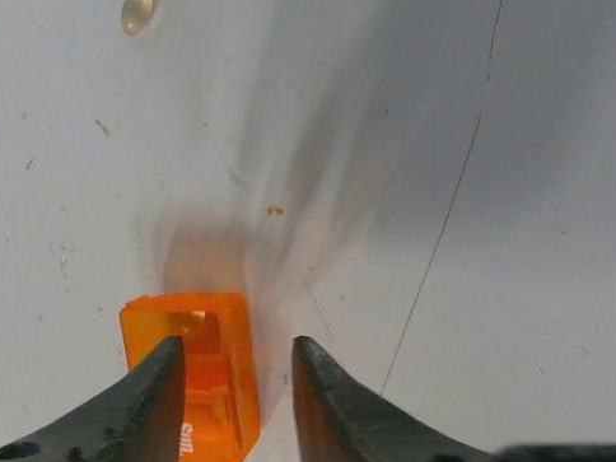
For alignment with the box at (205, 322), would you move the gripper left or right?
Left for the box at (205, 322).
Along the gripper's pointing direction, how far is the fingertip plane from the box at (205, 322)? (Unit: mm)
Around 18 millimeters to go.
